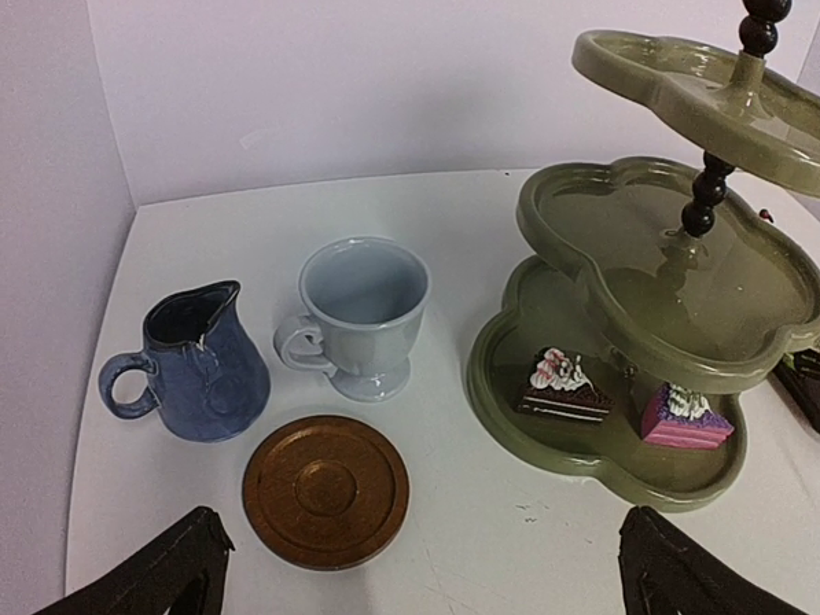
After a pan to centre the pink cake near (681, 420) that stops halfway, on which side of centre does the pink cake near (681, 420) remain, left or right? Answer: Right.
To slide the chocolate cake near (559, 390) toward the centre of the photo, which side of it should I push, right or left? Answer: Right.
